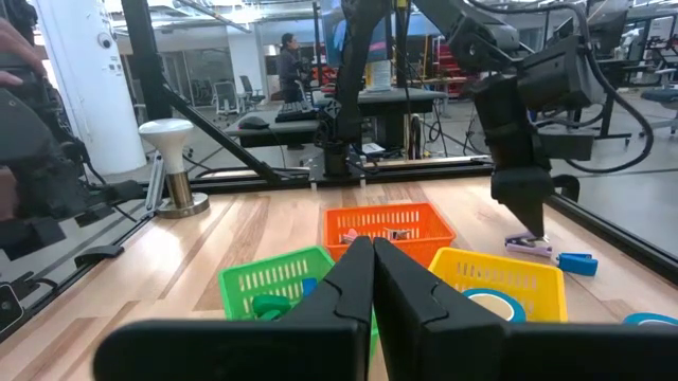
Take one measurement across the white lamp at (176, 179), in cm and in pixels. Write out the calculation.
Physical span: about 17.9 cm
Edge pixels: (163, 120), (184, 216)
Span in the image = sqrt((184 - 163)^2 + (216 - 120)^2) = 98 px
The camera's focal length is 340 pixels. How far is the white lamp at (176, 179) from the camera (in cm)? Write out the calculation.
Depth = focal length * physical span / span in the image = 340 * 17.9 / 98 = 62.1 cm
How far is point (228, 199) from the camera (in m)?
0.73
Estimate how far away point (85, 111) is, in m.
3.14
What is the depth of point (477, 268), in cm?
35.0
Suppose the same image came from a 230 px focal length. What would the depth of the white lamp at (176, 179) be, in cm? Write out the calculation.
Depth = focal length * physical span / span in the image = 230 * 17.9 / 98 = 42.0 cm
